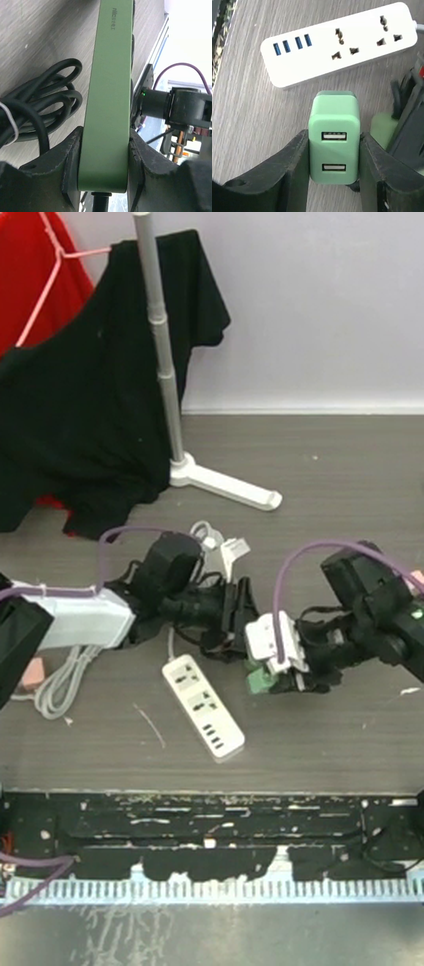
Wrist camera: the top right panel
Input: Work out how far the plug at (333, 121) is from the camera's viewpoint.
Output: about 122 mm
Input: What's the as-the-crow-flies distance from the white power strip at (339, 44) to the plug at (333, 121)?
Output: about 148 mm
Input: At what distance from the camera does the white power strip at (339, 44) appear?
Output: about 252 mm
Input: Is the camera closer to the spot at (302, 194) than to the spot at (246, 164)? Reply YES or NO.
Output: YES
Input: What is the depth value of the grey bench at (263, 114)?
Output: about 275 mm
